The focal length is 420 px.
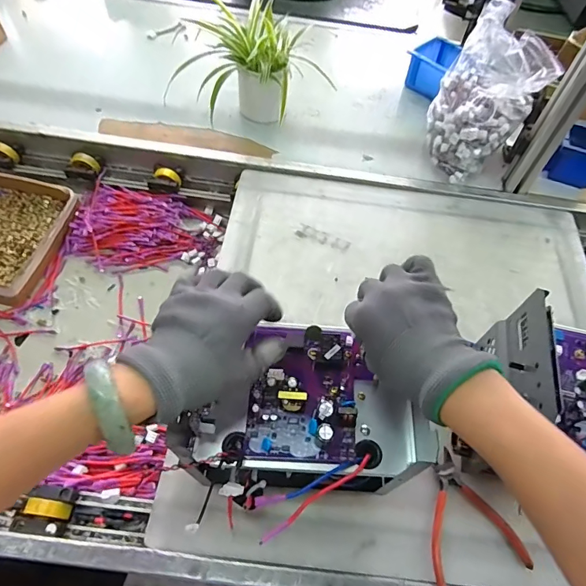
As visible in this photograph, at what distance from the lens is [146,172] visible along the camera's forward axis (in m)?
0.808

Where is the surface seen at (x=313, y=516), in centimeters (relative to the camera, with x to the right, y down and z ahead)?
(2.3, 24.9, 45.6)

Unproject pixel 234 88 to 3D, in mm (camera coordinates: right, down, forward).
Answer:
(-112, -391, 842)

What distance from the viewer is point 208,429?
36.0 cm

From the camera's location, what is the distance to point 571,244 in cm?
70.4

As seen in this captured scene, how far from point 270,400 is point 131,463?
272mm

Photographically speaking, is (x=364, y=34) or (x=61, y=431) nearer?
(x=61, y=431)

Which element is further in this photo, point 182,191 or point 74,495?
point 182,191

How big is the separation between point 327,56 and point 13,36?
829 millimetres

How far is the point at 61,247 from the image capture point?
0.742 m

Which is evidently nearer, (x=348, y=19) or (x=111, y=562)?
(x=111, y=562)

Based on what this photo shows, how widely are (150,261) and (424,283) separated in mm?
532

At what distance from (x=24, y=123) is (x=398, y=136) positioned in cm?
71.0

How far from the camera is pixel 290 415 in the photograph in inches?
15.09

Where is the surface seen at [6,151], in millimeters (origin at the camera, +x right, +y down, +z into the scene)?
(-521, -255, 806)

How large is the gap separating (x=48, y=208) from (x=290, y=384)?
24.11 inches

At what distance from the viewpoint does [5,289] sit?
65.4cm

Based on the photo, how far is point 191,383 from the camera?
302 millimetres

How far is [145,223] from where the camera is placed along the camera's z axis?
74.7 cm

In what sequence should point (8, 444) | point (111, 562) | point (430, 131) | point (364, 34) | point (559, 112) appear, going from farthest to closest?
point (364, 34) → point (430, 131) → point (559, 112) → point (111, 562) → point (8, 444)

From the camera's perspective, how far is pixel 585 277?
0.663 meters

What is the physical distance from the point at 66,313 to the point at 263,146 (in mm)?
445

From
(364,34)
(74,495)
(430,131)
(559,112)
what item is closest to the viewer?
(74,495)
